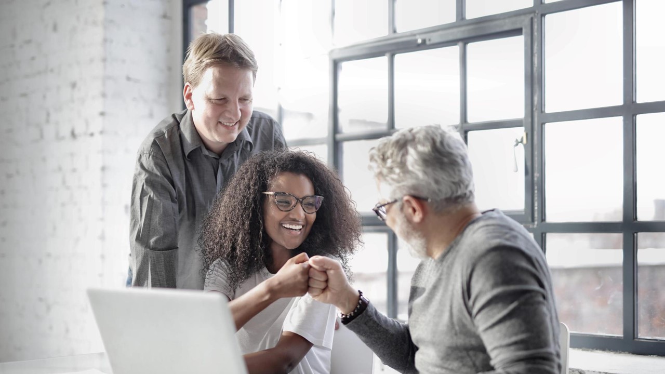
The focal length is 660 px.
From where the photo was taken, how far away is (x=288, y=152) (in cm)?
198

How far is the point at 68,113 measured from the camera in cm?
396

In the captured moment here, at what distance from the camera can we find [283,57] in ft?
11.6

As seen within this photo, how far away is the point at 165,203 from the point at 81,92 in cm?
212

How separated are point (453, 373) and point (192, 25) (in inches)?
125

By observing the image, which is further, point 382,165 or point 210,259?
point 210,259

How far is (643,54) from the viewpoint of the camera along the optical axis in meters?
2.34

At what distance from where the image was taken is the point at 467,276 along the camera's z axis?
1199 millimetres

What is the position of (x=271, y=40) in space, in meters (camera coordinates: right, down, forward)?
(-0.33, -0.80, 3.61)

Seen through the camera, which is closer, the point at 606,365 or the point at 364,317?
the point at 364,317

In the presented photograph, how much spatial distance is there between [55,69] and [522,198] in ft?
9.61

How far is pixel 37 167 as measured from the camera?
13.7 feet

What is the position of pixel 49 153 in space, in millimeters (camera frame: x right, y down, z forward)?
(-1765, -209, 4102)

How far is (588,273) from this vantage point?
247 cm

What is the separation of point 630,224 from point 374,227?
115 centimetres

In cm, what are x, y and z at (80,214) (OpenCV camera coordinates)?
(-148, 16, 388)

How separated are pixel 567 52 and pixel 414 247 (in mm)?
1480

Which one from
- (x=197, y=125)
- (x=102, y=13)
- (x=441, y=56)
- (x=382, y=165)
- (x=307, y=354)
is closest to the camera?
(x=382, y=165)

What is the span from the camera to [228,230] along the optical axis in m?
1.95

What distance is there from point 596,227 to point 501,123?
570 millimetres

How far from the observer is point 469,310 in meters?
1.22

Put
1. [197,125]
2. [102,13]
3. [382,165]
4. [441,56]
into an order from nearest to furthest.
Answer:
[382,165]
[197,125]
[441,56]
[102,13]

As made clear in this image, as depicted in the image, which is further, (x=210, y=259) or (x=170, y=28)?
(x=170, y=28)
